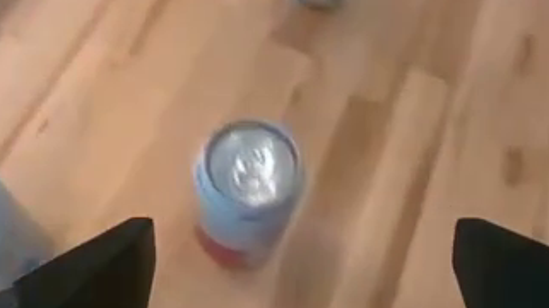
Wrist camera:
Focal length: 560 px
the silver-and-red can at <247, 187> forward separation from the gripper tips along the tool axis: 179 millimetres
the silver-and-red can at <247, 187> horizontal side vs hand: Left
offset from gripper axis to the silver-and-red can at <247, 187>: Left 19 millimetres, down 67 millimetres
